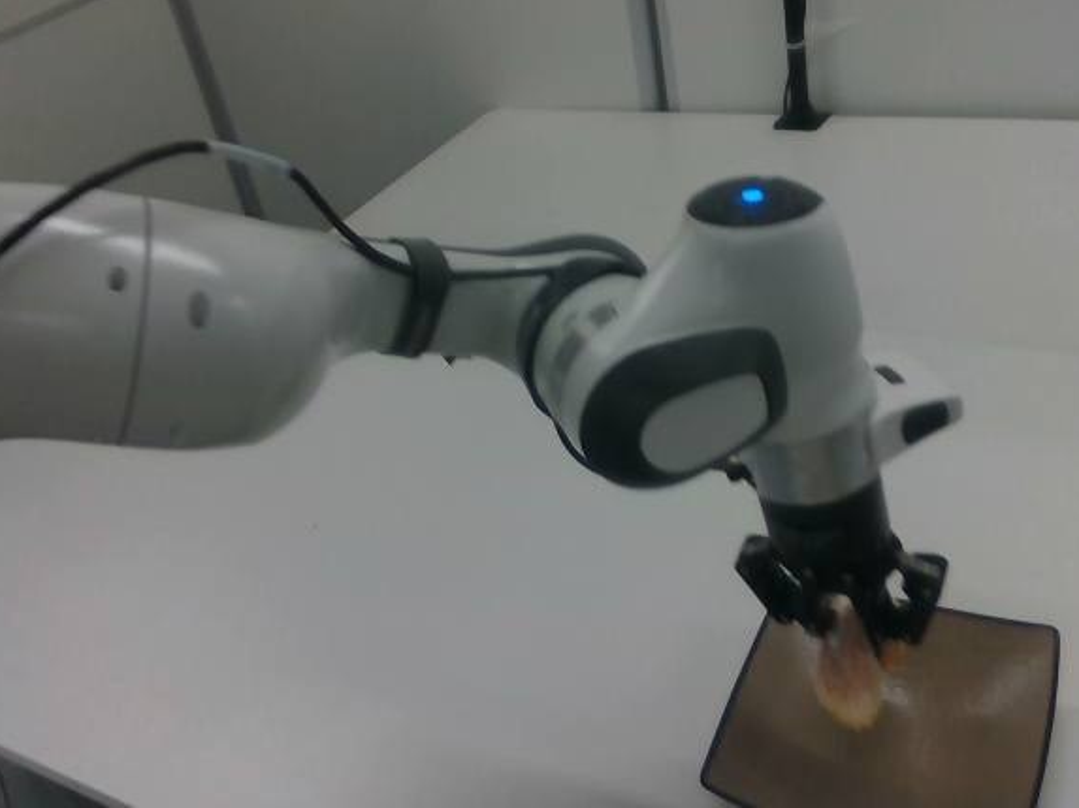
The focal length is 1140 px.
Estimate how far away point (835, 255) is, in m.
0.58
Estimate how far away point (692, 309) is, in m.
0.57
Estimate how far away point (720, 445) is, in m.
0.58
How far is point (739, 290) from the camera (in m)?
0.57
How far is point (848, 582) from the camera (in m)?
0.70
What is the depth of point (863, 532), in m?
0.67
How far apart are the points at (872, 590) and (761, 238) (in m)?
0.27
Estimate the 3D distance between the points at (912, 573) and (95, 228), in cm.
50.2
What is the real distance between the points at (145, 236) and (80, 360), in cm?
5.7
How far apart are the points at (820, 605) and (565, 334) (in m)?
0.28
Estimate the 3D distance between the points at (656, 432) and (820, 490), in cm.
12.7
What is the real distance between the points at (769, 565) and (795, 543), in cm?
7.5
